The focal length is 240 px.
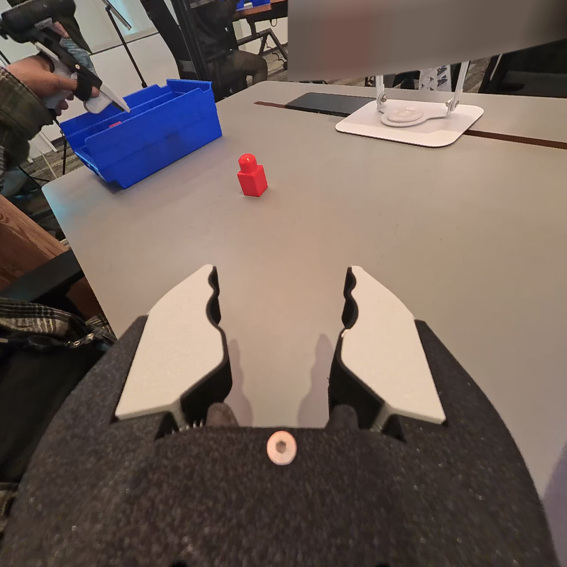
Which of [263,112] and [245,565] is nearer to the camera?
[245,565]

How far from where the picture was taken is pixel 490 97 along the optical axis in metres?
0.460

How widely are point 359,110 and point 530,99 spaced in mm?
297

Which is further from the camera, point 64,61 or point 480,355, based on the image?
point 64,61

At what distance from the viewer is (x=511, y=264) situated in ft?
0.771

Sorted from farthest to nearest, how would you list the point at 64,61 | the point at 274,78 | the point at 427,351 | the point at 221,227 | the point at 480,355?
the point at 274,78 > the point at 64,61 > the point at 221,227 > the point at 480,355 > the point at 427,351

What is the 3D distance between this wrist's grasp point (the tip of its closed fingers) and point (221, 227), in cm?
24.6

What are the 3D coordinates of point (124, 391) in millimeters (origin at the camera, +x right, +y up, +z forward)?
(-42, -29, 63)

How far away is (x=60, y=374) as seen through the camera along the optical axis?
0.267m

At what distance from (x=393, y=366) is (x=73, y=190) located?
2.399ft

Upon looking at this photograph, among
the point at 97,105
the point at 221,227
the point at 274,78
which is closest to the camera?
the point at 221,227

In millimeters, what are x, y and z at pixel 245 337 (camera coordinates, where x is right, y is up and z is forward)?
(-38, -54, 239)

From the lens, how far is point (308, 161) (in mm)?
433

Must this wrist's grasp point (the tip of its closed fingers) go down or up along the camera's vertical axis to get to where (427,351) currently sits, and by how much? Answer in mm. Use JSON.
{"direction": "down", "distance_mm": 31}

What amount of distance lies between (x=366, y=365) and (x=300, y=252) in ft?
0.773

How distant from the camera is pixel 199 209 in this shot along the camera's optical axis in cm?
40.1

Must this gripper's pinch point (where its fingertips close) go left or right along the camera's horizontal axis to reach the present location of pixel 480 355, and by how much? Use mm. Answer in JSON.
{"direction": "right", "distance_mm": 158}

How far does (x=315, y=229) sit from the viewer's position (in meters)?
0.318

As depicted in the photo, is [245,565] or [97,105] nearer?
[245,565]

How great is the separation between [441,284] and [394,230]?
89 mm

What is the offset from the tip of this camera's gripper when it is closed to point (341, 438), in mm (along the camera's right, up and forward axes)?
(12, -42, -93)

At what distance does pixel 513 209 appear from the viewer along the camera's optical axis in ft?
0.912

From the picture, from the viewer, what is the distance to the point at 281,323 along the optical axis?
0.241 m

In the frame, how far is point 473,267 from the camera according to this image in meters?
0.241

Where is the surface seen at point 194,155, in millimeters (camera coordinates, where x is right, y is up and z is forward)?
(-204, 293, 543)

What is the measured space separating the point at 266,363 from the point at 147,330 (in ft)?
0.498

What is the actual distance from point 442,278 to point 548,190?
195mm
